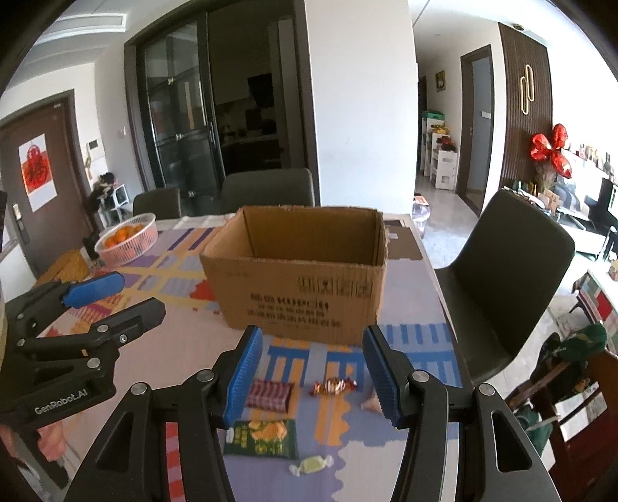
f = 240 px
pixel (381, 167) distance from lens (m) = 1.28
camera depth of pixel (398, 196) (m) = 1.37
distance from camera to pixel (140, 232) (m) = 0.58
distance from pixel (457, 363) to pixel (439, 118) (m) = 4.09
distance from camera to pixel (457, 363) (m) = 0.28
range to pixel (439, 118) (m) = 2.90
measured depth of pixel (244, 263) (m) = 0.27
